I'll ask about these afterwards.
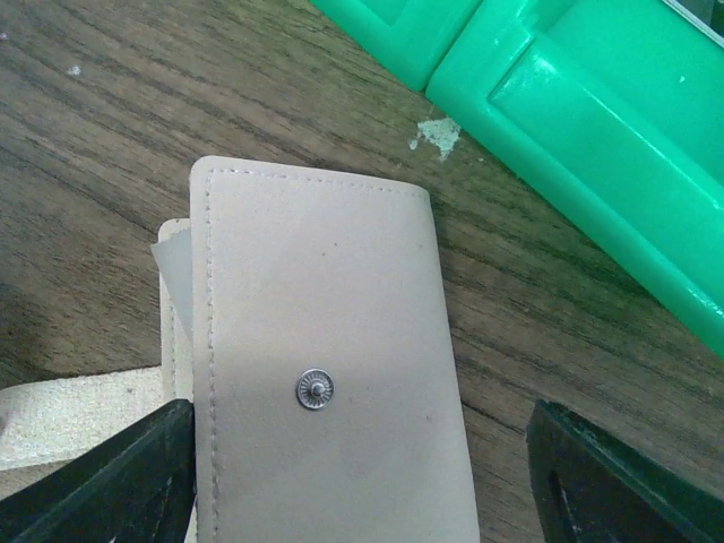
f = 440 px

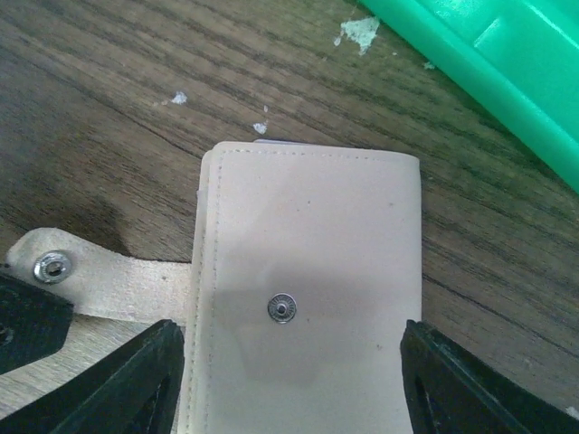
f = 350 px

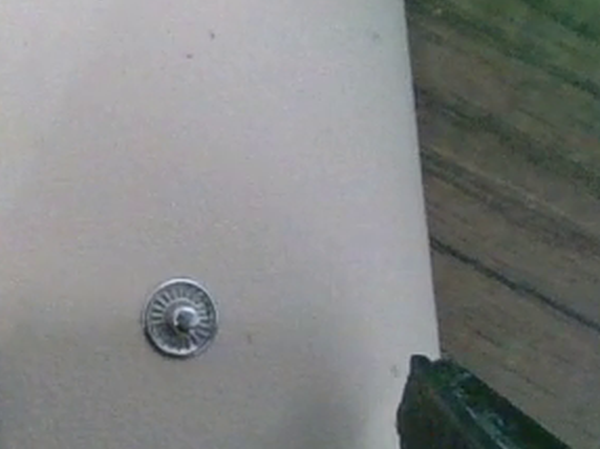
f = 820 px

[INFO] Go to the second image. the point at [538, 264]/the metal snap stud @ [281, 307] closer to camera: The metal snap stud @ [281, 307]
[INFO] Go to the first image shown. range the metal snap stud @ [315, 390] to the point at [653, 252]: 0.092 m
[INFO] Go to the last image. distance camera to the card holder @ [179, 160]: 0.097 m
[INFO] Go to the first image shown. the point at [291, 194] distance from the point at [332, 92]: 0.058 m
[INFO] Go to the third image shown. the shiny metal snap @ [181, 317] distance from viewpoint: 0.095 m
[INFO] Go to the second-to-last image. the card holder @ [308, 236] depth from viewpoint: 0.114 m
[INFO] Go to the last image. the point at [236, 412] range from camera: 0.097 m
